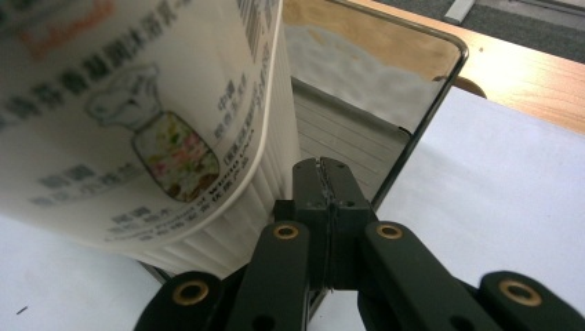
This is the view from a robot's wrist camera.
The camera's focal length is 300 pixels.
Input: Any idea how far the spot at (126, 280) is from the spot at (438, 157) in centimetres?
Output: ~20.4 centimetres
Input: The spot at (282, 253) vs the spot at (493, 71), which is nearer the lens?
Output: the spot at (282, 253)
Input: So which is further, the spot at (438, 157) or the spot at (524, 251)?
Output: the spot at (438, 157)
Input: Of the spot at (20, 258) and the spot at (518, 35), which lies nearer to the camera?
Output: the spot at (20, 258)
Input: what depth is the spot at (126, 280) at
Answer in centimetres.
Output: ~17.2 centimetres
